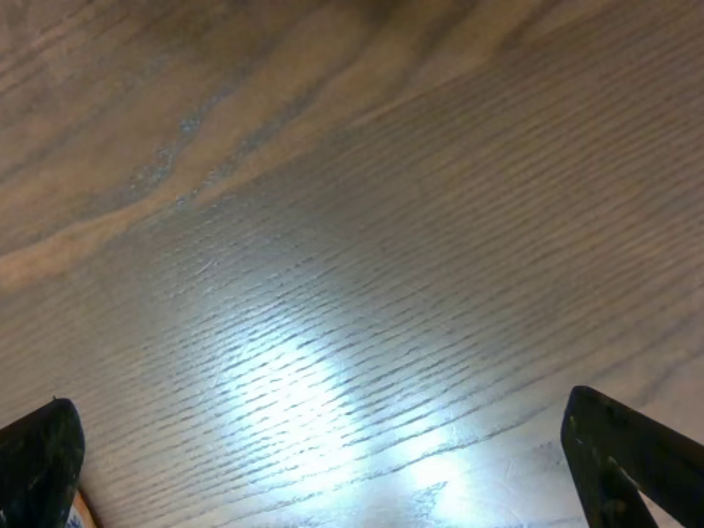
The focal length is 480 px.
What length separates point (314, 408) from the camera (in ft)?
0.771

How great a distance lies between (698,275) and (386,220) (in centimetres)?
14.4

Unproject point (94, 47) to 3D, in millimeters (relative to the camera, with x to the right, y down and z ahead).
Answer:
(-106, -90, 187)

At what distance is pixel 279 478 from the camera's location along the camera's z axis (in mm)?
245

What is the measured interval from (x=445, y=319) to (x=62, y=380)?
0.624 feet

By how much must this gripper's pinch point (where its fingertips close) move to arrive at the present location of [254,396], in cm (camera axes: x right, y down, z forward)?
(-4.0, 3.1, 13.7)

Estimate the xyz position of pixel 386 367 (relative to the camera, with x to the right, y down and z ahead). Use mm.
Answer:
(16, 50, 231)

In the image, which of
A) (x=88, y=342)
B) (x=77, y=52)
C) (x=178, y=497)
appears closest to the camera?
(x=77, y=52)

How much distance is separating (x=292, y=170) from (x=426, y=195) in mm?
59

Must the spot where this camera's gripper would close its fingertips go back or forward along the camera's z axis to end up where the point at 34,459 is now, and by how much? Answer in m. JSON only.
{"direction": "back", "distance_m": 0.018}

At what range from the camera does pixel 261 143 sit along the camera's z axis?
0.201m

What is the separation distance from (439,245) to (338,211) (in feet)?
0.156

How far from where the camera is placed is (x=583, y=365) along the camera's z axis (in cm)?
23.6

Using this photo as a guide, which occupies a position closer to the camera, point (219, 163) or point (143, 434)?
point (219, 163)

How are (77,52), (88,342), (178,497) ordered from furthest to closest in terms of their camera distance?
(178,497)
(88,342)
(77,52)

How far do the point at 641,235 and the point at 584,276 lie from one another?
0.029 m

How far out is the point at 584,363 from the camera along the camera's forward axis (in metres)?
0.235

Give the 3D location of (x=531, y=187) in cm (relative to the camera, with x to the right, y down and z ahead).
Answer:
(7.7, -3.3, 21.1)

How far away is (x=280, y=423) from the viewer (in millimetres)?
236

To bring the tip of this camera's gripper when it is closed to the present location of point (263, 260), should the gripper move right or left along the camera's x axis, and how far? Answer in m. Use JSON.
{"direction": "left", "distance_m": 0.032}

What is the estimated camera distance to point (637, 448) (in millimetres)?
78

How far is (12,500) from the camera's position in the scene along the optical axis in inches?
2.85

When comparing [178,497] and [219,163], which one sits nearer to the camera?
[219,163]

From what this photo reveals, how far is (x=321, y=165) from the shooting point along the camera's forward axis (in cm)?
20.5

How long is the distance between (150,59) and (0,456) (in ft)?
0.554

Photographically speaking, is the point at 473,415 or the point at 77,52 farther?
the point at 473,415

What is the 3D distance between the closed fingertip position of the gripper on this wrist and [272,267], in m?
0.128
